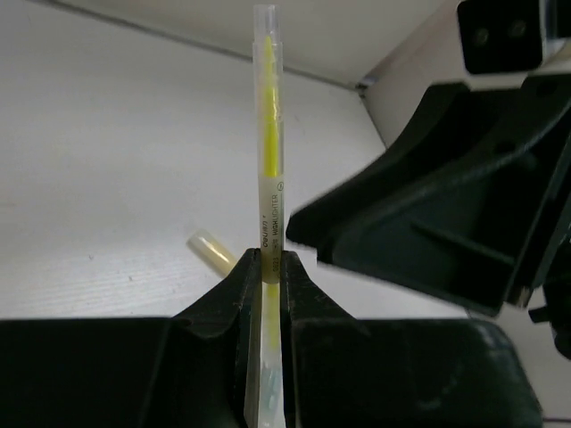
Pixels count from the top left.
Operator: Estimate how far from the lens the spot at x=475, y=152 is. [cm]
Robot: 13.4
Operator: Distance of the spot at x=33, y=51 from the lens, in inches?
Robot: 15.3
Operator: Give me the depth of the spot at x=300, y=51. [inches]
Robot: 27.6
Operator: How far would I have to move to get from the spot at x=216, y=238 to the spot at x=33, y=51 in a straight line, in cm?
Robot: 29.3
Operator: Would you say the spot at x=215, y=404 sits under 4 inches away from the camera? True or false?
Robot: true
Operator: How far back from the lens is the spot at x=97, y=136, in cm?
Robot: 39.0
